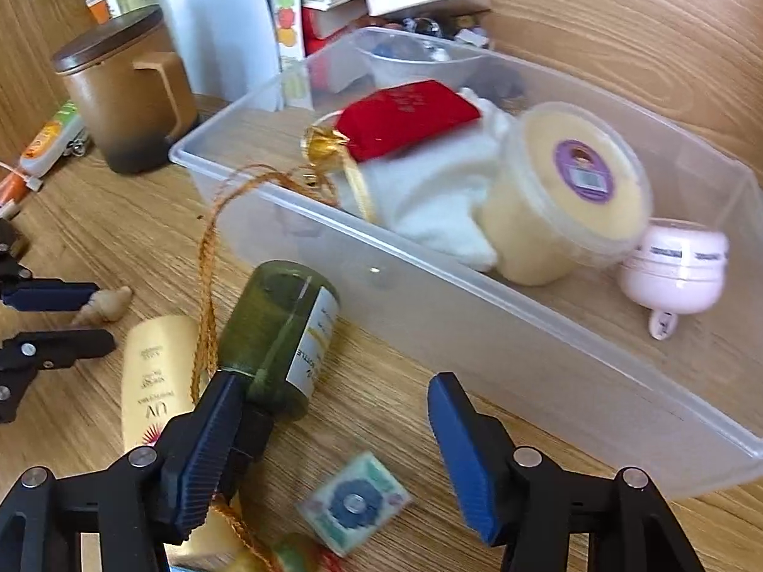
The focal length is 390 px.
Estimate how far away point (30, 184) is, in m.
0.280
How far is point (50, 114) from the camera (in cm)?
30.6
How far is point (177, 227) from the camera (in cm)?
22.9
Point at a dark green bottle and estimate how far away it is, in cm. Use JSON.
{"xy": [276, 334], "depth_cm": 13.2}
